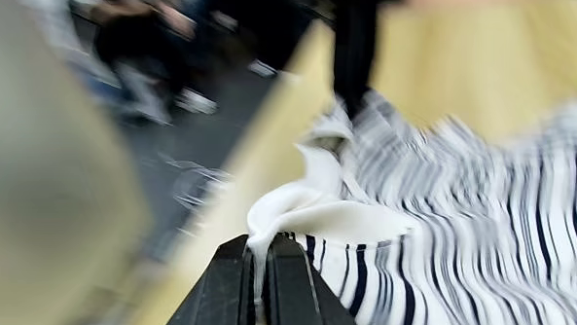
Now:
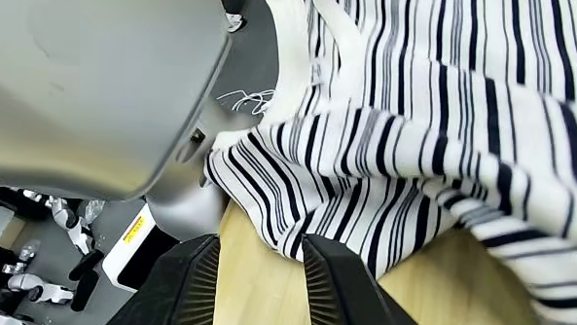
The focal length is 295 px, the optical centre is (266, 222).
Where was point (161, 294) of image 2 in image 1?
on the gripper
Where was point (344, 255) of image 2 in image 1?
on the gripper
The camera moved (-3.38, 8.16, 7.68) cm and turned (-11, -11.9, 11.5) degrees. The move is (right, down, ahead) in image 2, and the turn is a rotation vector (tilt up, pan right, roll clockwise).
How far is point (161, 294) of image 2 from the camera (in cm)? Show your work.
In image 1: it moves with the camera, so can't triangulate
Depth by eye ≈ 6.5 cm
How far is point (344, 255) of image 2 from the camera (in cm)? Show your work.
In image 1: it moves with the camera, so can't triangulate
Depth by eye ≈ 7.7 cm
